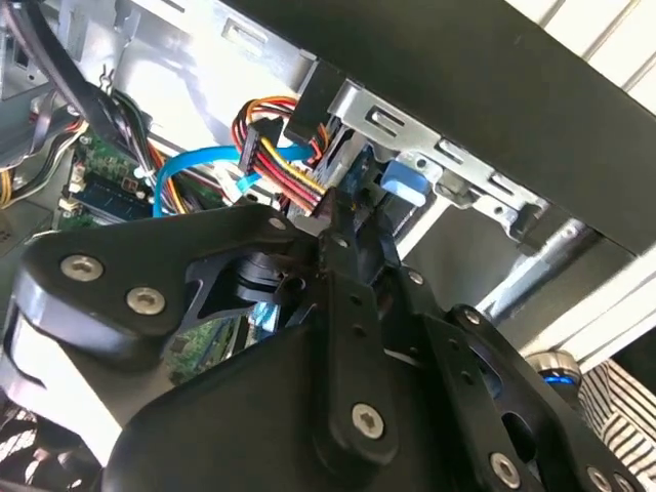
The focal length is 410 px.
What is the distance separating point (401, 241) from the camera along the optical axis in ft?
0.546

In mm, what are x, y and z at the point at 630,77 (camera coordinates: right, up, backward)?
(210, 114, -277)

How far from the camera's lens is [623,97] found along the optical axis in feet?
0.371

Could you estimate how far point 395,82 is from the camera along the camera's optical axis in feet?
0.369

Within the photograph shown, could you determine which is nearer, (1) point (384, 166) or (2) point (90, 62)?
(1) point (384, 166)

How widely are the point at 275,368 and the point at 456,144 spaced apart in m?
0.087

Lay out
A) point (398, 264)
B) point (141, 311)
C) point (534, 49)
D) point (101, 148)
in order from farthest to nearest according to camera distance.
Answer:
point (101, 148) → point (398, 264) → point (534, 49) → point (141, 311)

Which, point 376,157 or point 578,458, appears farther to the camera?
point 376,157

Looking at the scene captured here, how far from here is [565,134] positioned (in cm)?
11.9

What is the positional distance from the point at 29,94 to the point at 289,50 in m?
0.178

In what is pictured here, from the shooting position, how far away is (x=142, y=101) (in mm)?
292

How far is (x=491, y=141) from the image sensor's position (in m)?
0.121

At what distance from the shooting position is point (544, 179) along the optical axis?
12.7 cm

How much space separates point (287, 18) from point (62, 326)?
8.8 centimetres

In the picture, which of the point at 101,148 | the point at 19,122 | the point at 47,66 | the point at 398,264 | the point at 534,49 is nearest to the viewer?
the point at 534,49

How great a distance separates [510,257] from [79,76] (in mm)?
194

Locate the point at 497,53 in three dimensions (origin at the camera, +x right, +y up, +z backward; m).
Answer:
(0.046, 0.050, -0.107)

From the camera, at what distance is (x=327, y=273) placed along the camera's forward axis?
10.4cm

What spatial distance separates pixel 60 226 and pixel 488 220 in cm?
32.5

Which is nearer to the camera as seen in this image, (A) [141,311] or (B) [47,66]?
(A) [141,311]

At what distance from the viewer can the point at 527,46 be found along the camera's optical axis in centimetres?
10.6

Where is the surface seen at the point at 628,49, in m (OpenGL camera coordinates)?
(0.202, 0.129, -0.268)

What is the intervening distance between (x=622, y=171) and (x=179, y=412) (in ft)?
0.458
